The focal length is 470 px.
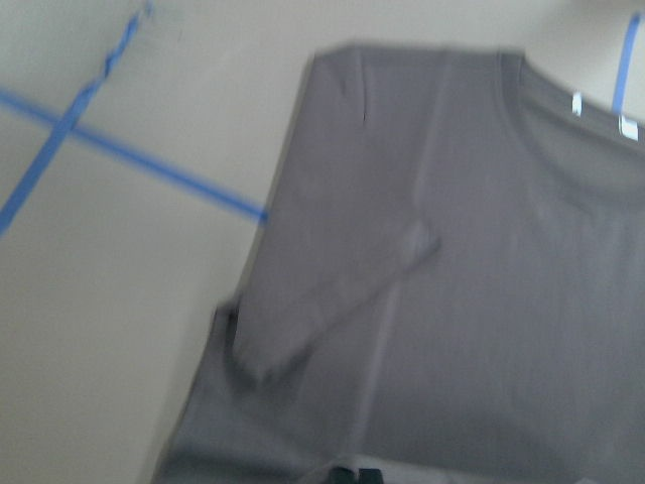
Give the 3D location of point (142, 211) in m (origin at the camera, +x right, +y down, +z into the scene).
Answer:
(-0.120, -0.022, 0.313)

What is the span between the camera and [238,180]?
33.2 centimetres

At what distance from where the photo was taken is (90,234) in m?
0.302

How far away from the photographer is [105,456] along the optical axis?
27.3 centimetres

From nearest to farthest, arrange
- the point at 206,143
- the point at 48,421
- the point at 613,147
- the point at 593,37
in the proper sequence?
the point at 48,421
the point at 206,143
the point at 613,147
the point at 593,37

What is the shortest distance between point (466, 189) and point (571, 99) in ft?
0.478

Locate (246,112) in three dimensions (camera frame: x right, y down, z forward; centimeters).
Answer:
(-5.7, -9.8, 34.7)

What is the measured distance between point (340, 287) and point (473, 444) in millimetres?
139

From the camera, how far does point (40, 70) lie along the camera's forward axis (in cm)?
32.2

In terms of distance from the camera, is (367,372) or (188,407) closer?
(188,407)

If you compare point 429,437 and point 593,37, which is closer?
point 429,437

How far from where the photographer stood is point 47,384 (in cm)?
27.7

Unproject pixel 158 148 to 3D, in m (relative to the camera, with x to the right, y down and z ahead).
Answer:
(-0.114, -0.067, 0.326)

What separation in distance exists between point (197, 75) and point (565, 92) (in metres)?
0.317

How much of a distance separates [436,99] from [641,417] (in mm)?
291

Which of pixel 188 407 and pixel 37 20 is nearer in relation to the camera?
pixel 188 407

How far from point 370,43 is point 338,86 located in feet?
0.167

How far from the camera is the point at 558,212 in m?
0.382

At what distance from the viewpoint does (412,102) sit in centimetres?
37.9

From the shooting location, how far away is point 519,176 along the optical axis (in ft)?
1.252

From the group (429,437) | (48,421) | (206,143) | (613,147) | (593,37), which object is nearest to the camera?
(48,421)

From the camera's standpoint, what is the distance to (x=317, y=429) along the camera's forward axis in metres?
0.301

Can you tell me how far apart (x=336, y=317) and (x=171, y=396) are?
116mm
